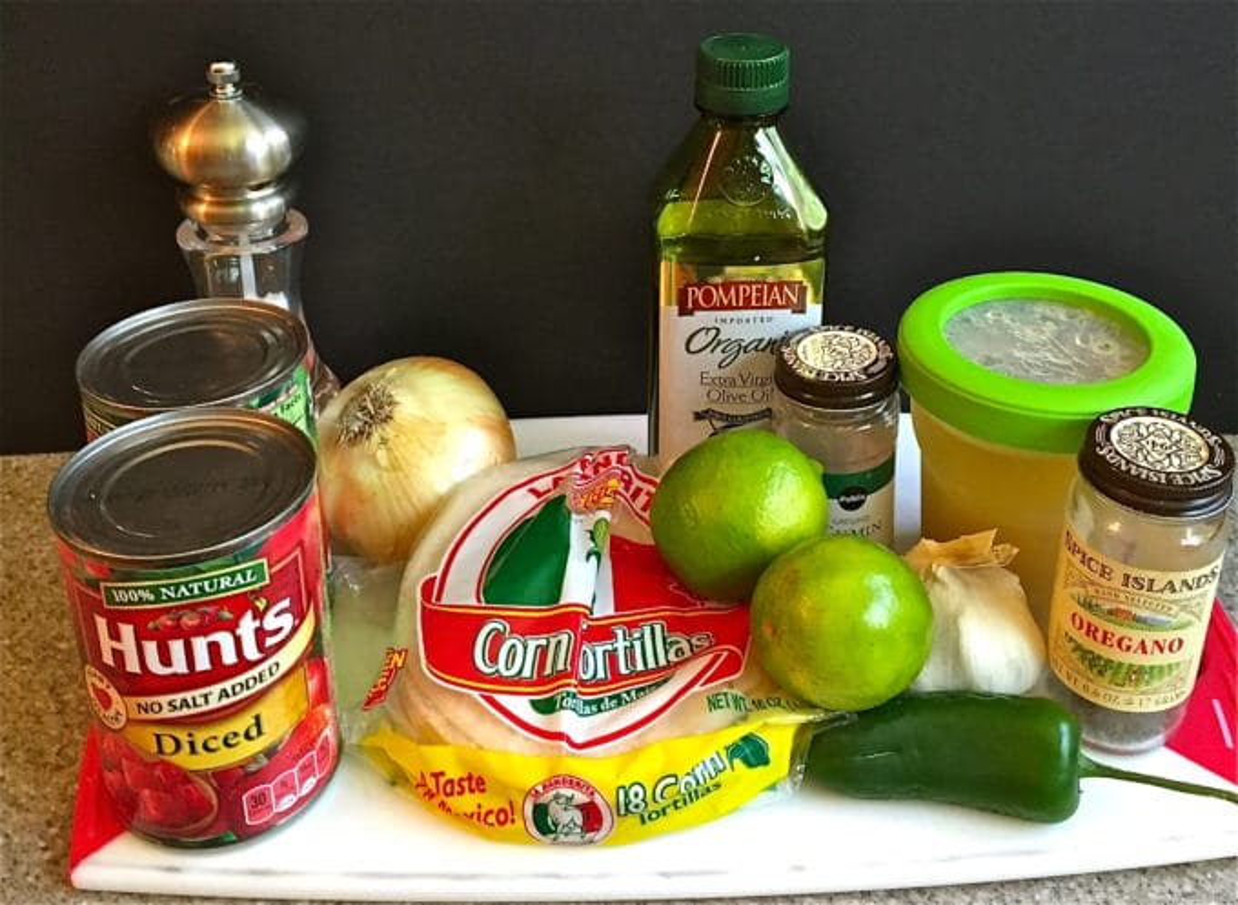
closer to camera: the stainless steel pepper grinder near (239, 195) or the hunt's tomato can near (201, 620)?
the hunt's tomato can
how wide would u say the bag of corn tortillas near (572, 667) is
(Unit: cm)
13.2 cm
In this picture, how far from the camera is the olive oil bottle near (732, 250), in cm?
78.5 cm
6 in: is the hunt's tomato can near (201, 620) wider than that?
no
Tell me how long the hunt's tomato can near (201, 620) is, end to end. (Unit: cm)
12.7 cm
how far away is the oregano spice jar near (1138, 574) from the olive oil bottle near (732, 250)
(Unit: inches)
7.3 in
